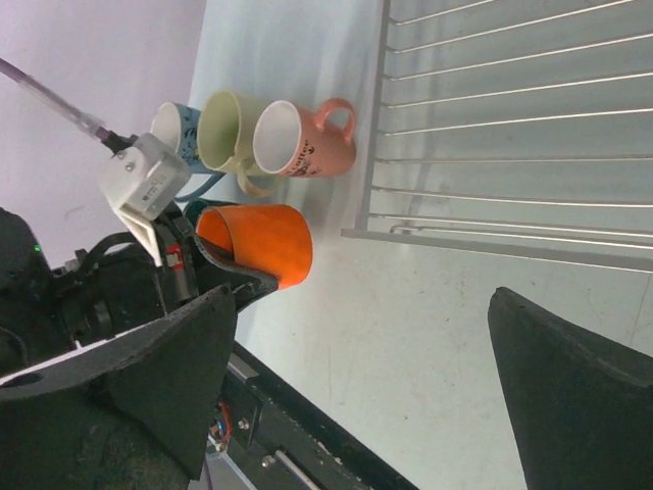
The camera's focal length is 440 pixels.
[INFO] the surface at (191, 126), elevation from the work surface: 0.09 m
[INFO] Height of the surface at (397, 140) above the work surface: 0.00 m
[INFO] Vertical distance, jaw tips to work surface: 0.23 m
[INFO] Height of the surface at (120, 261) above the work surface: 0.22 m
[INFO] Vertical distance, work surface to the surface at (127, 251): 0.22 m
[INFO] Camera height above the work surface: 0.34 m
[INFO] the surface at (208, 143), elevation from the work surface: 0.08 m
